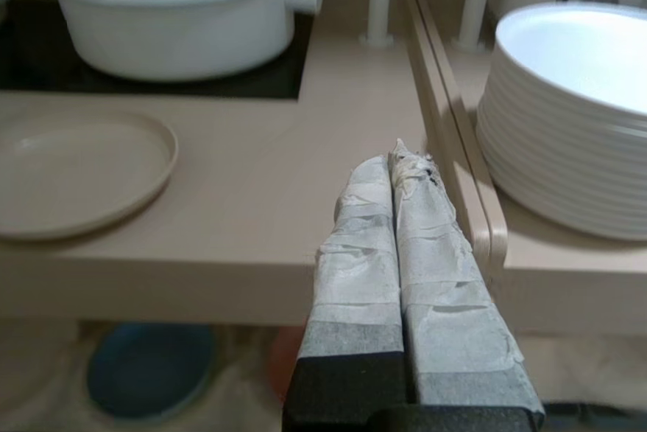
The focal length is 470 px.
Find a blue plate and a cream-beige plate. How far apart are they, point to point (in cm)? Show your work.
Blue plate: at (151, 359), depth ≈ 76.0 cm
Cream-beige plate: at (70, 169), depth ≈ 45.8 cm
Offset in the image plane ≈ 29.5 cm
Depth offset = 76.0 - 45.8 = 30.2 cm
Total distance = √(offset in the image plane² + depth offset²) = √(29.5² + 30.2²) = 42.2 cm
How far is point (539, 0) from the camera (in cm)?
67.2
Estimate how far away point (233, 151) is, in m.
0.50
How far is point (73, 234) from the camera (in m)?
0.39
